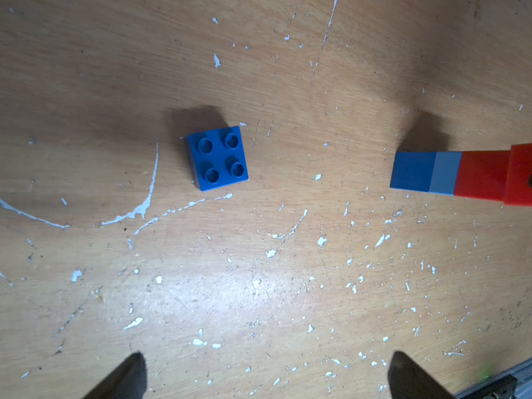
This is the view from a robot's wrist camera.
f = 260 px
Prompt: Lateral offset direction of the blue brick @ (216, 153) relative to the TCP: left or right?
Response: Left

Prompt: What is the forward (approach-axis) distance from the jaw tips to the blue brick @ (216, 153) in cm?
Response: Approximately 9.2 centimeters

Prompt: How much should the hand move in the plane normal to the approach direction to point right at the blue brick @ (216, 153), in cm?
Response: Left 2.7 centimeters; up 5.1 centimeters

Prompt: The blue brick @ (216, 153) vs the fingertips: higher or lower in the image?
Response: Higher

